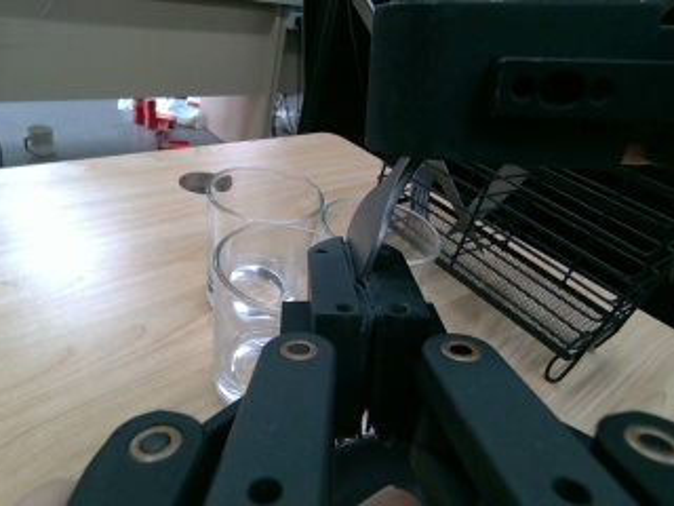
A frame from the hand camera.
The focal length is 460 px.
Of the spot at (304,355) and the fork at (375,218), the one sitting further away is the fork at (375,218).
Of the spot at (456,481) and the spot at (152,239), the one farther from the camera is the spot at (152,239).
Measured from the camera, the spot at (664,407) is 327 millimetres away.
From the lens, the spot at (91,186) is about 402 millimetres away.
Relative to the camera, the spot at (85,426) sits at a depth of 218 millimetres.
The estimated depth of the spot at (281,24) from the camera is 1750 millimetres.
